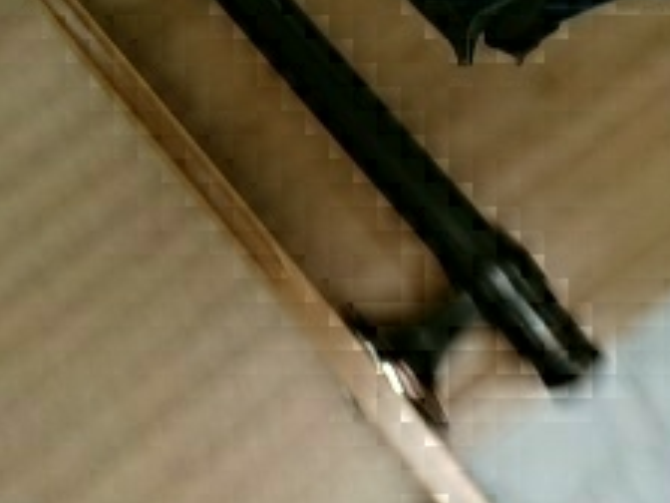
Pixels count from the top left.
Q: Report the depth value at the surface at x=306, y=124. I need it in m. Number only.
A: 0.394
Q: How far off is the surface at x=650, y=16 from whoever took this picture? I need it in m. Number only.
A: 0.386
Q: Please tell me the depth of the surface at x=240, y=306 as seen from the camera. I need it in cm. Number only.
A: 38.6
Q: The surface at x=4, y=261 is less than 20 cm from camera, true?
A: no
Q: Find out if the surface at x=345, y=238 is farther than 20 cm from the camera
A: yes
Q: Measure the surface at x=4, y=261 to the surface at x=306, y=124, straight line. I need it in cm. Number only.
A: 14.3
